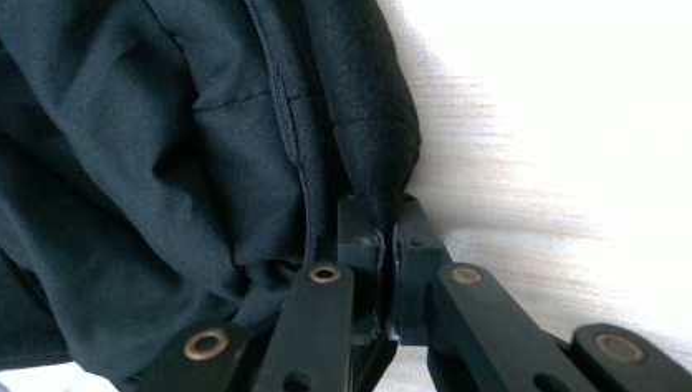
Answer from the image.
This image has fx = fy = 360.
### Quick one: pixel <487, 129> or pixel <48, 374>, which is farther out from the camera?
pixel <48, 374>

### Please give distance of pixel <48, 374> from pixel <598, 154>. In cm, please.
40.7 centimetres

### Tell me the distance between pixel <611, 103> and pixel <505, 25>. In cm, please.
3.6 centimetres

### Can you measure pixel <419, 336> to pixel <487, 129>, in cm?
6.6 centimetres

### how far away is pixel <611, 103> from the camera in this shot
In cm, please.
9.7 centimetres

### Looking at this photo, is pixel <505, 25> or pixel <419, 336> farther from where the picture was taken?
pixel <505, 25>

